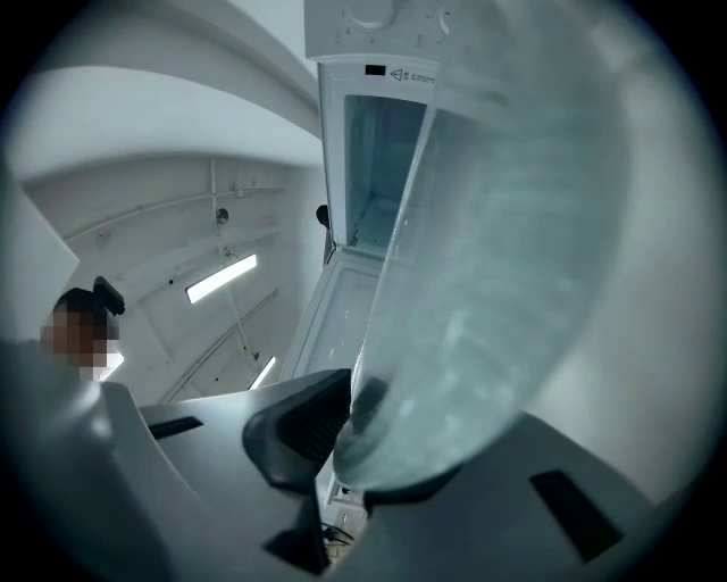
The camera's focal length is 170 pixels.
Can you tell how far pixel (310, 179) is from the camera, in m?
2.842
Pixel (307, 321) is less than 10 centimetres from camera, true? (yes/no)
No.
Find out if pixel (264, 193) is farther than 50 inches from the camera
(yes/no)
Yes.
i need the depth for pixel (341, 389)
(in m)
0.088
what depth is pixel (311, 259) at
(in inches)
145.7
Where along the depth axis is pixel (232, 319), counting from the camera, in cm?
297.2
